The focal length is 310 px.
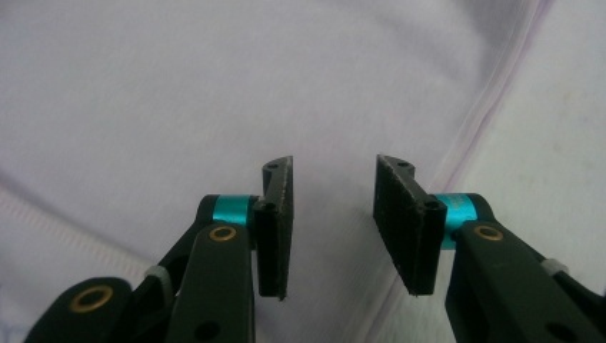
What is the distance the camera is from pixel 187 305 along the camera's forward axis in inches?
1.98

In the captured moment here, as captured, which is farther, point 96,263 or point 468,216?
point 96,263

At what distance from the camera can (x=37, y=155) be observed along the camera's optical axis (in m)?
0.147

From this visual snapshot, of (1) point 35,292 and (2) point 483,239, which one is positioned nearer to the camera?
(2) point 483,239

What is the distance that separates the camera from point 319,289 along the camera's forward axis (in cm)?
10.7

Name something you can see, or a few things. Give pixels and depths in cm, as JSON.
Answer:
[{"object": "cloth", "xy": [177, 92], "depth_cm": 16.0}]

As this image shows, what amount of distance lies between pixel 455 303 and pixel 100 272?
0.393 ft

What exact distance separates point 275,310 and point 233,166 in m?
0.061

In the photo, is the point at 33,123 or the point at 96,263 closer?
the point at 96,263

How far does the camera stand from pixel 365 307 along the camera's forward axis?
0.336 feet

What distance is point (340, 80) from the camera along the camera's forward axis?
0.154 m

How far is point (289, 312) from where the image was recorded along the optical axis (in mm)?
104

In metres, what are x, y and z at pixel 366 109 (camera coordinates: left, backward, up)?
(-0.030, -0.144, 0.029)

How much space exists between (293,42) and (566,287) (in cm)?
15.7

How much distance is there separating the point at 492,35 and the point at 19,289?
0.788 ft

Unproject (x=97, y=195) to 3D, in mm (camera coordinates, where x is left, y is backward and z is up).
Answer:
(88, -133, -10)

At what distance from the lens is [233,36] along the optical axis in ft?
0.587

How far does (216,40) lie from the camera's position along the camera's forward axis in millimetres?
178
